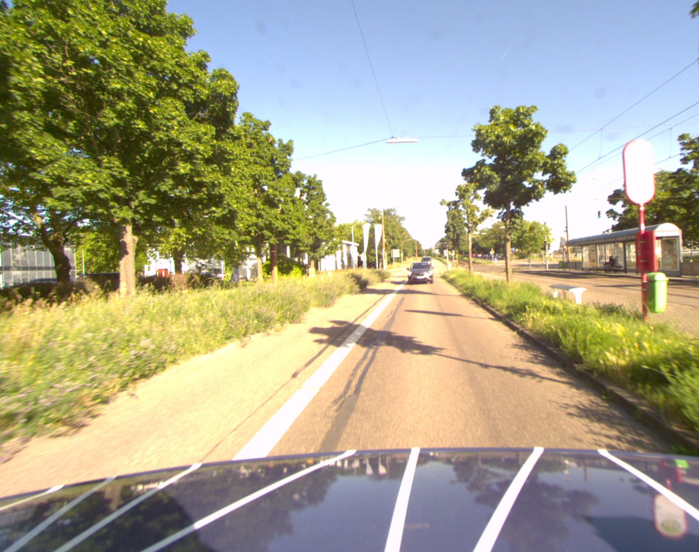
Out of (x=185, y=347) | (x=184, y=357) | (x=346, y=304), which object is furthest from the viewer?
(x=346, y=304)

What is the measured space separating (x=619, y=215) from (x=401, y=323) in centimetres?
4968

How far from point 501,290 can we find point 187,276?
28.4 m

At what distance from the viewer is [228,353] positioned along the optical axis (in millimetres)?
7333

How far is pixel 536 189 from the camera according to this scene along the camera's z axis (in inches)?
453

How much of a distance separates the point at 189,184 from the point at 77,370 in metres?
11.2

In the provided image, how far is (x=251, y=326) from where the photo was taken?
8.57 m

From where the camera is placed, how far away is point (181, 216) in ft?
56.6

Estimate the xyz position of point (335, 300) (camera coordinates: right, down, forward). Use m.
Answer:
(-0.37, 0.90, 13.86)

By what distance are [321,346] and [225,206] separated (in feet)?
34.4

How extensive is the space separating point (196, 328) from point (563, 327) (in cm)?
684

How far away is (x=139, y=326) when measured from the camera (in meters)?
7.00

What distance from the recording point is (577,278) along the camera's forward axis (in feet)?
75.2

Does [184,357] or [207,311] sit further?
[207,311]

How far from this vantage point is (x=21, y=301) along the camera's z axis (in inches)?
741

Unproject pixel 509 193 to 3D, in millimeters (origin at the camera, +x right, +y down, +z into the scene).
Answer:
(5954, -3034, 12471)

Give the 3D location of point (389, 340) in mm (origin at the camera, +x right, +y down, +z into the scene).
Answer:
(931, 1385, 7830)

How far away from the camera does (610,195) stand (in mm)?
42970

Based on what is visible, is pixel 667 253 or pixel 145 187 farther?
pixel 667 253

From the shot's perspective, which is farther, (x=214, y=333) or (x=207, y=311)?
(x=207, y=311)

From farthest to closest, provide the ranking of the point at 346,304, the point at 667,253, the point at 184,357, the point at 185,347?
the point at 667,253
the point at 346,304
the point at 185,347
the point at 184,357

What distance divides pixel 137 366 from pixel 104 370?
79cm

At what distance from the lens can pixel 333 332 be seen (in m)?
9.13
